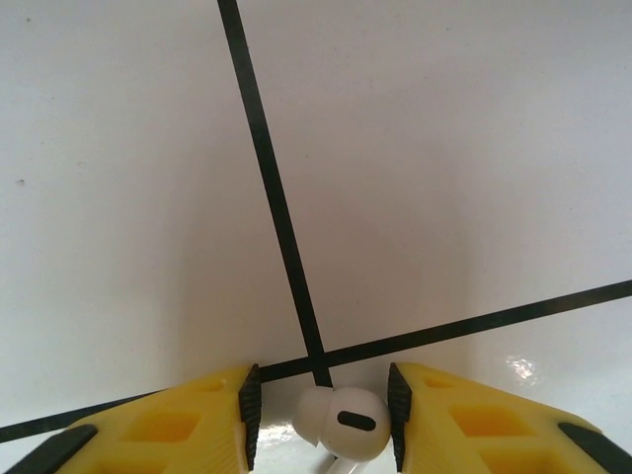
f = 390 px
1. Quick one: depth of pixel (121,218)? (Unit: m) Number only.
0.088
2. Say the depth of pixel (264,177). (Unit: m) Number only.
0.088
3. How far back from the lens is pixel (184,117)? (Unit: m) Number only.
0.085
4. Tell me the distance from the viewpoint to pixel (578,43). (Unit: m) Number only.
0.084
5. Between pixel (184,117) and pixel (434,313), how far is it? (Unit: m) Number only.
0.073
